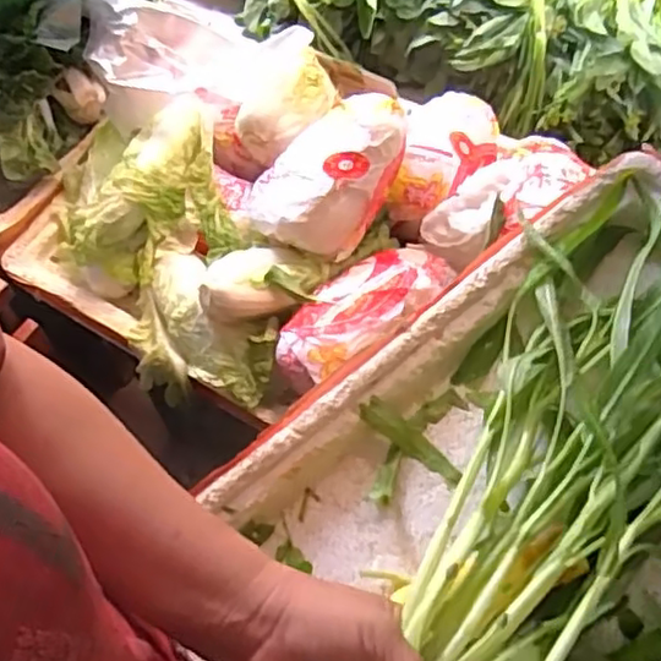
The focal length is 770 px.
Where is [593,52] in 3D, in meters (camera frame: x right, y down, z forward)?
(0.335, -0.358, 0.975)

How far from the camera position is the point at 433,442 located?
52.3cm

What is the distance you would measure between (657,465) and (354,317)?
28.8 centimetres

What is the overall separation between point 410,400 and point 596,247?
0.175 m

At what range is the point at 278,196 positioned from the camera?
737 mm

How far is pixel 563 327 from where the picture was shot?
49.8 cm

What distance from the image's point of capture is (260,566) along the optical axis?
1.317ft

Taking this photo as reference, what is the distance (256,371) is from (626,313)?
354mm

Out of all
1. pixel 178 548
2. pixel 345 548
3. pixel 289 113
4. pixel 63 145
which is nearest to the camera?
pixel 178 548

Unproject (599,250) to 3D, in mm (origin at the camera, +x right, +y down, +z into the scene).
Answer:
(191, -59, 559)

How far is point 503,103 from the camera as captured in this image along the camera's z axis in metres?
1.048

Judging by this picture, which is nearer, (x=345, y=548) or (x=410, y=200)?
(x=345, y=548)

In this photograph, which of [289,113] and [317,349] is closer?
[317,349]

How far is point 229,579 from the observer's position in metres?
0.391

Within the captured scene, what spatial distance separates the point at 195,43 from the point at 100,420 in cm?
55.3

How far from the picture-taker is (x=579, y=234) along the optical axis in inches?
21.27

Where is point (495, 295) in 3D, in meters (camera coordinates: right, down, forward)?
(0.111, -0.025, 0.529)

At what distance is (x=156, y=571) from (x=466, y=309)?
26.1 cm

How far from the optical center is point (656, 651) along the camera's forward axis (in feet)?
1.493

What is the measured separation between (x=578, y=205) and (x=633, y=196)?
1.59 inches

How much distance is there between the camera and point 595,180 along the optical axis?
54.0cm

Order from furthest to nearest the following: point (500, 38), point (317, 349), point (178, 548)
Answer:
point (500, 38), point (317, 349), point (178, 548)

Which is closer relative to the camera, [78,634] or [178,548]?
[78,634]
